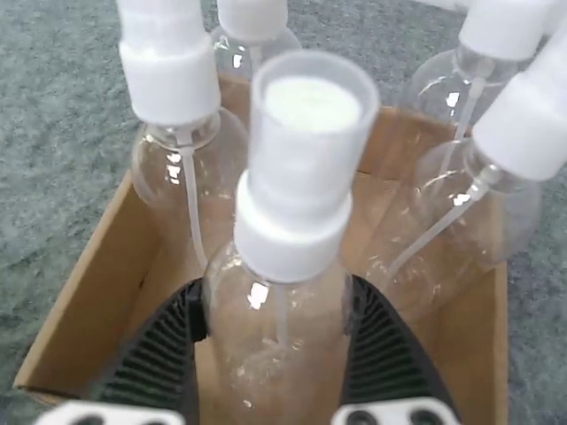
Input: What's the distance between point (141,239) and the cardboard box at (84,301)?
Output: Just about 4.8 centimetres.
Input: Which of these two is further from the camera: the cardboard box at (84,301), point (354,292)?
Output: The cardboard box at (84,301) is more distant.
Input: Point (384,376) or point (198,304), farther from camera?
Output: Point (198,304), it's more distant.
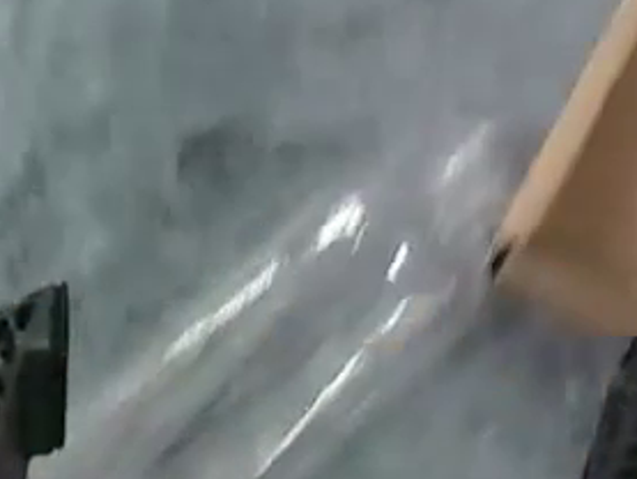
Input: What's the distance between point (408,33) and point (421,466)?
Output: Just about 9.7 centimetres.
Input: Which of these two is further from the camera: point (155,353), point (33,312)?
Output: Point (155,353) is more distant.
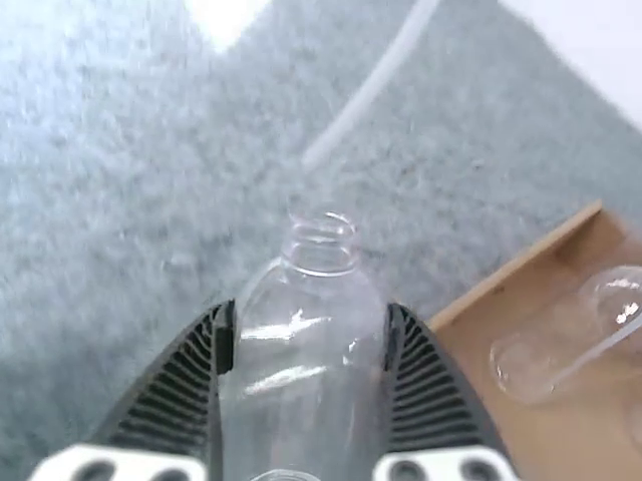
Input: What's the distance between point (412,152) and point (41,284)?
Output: Just about 22.7 centimetres.
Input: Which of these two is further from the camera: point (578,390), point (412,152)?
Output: Point (412,152) is more distant.
